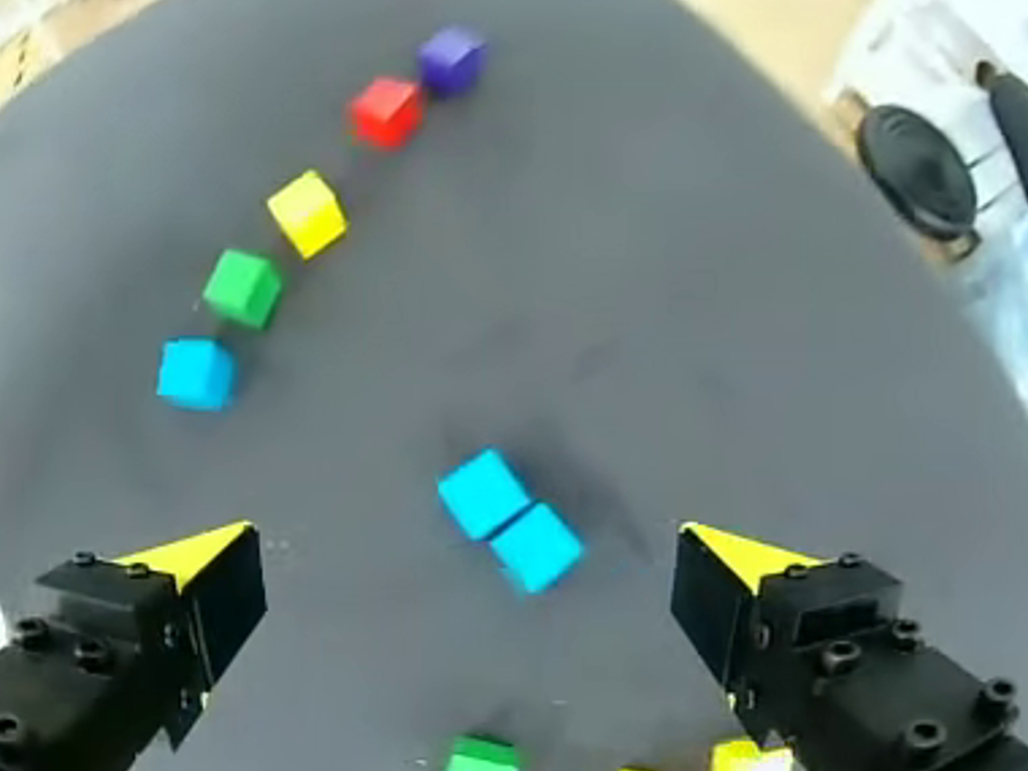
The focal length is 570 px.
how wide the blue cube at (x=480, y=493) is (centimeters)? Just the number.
3
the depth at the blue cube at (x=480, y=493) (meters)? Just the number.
0.25
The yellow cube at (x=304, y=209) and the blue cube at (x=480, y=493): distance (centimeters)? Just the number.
18
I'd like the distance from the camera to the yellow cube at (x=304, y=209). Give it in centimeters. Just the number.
30
